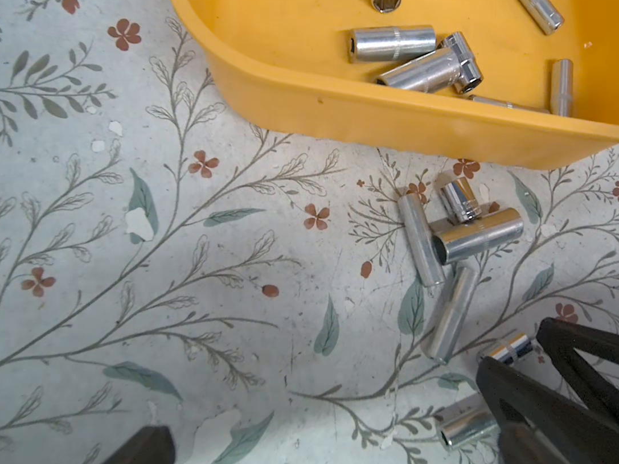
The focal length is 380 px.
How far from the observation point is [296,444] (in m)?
0.174

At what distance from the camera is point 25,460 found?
166 millimetres

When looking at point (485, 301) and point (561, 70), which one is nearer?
point (485, 301)

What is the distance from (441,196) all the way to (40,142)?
0.201m

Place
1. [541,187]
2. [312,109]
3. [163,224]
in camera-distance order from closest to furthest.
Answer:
1. [312,109]
2. [163,224]
3. [541,187]

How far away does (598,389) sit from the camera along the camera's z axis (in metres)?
0.170

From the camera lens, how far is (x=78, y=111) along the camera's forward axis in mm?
200

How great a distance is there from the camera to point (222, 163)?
0.656 feet

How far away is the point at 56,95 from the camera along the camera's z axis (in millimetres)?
201

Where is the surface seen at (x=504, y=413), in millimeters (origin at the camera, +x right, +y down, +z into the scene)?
(89, 77, 167)

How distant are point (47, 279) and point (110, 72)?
100 millimetres

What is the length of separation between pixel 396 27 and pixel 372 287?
0.137 m

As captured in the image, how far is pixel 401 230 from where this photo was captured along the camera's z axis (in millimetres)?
200

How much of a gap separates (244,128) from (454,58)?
12.3 cm

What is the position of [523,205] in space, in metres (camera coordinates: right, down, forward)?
(0.123, -0.014, 0.209)

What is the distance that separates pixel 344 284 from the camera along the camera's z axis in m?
0.192

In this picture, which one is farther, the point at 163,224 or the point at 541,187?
the point at 541,187

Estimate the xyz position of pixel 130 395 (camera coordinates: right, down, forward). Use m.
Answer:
(-0.076, 0.066, 0.174)

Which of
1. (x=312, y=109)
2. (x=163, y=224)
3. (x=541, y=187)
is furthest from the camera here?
(x=541, y=187)

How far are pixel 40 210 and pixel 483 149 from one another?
213 millimetres

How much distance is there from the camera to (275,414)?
0.177 meters

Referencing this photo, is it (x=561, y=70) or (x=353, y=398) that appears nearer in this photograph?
(x=353, y=398)

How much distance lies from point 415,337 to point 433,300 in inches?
0.80
